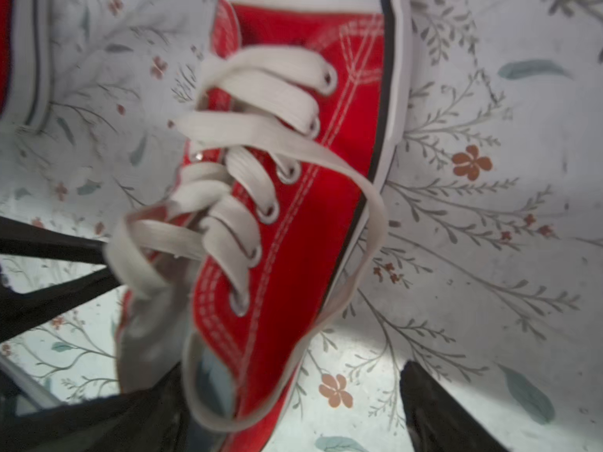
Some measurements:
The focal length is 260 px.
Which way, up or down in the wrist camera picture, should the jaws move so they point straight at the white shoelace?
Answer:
Move the hand up.
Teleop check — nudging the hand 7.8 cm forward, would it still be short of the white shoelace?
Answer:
no
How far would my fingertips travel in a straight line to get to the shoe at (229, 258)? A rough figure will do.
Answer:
It's 5 cm.
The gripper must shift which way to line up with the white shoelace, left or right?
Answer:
Left, that's it.
